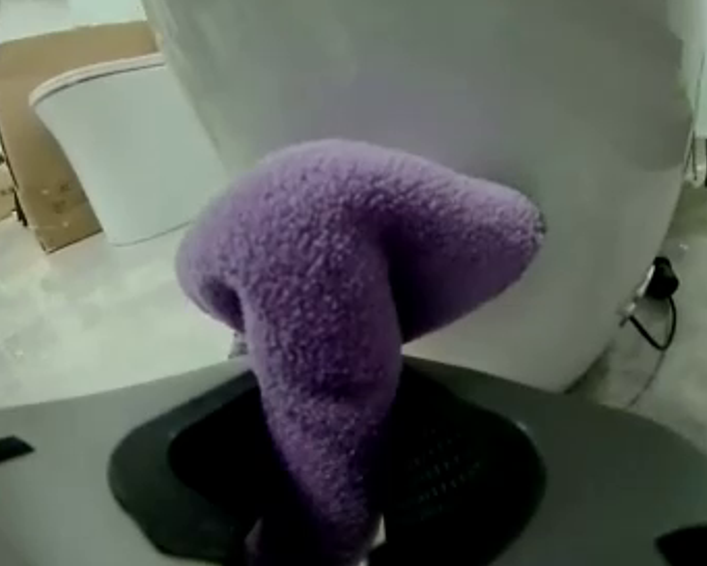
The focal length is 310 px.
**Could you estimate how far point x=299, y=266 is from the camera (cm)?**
about 7 cm

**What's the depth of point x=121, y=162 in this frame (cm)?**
about 54 cm

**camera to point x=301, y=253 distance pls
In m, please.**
about 0.07 m

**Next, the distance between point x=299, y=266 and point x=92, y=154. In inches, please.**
about 29 in

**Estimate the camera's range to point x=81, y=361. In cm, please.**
about 32 cm

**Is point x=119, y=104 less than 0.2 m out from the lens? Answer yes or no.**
no

